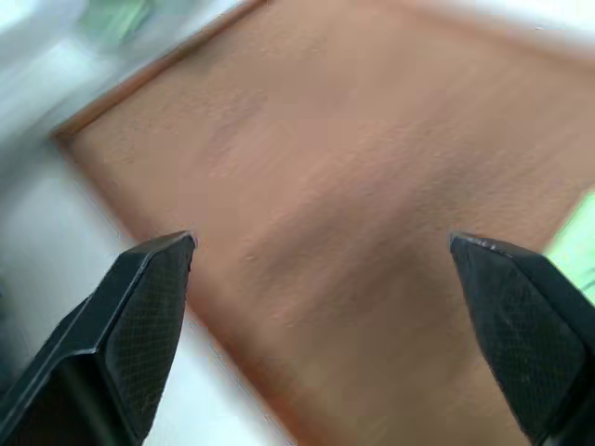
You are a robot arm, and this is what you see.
1. Let me know the depth of the spot at pixel <542, 353>. Round it. Tell me briefly.
7 cm.
2. Let me know the depth of the spot at pixel <484, 161>. Round it. Tell me briefly.
21 cm.
3. Let me know the depth of the spot at pixel <343, 305>. Round it. Tell me briefly.
18 cm.
4. Let me know the depth of the spot at pixel <226, 132>. Round it. Tell me briefly.
26 cm.
5. Let me know the depth of the spot at pixel <413, 169>. Round it. Tell me briefly.
22 cm.
6. Let me know the depth of the spot at pixel <487, 302>. Round it. Tell me briefly.
8 cm.
7. How much is the distance from the spot at pixel <484, 161> to the spot at pixel <343, 305>? Round it. Tell me briefly.
Just about 12 cm.
8. What distance is the spot at pixel <91, 304> from the camera at? Round it. Tell me briefly.
6 cm.
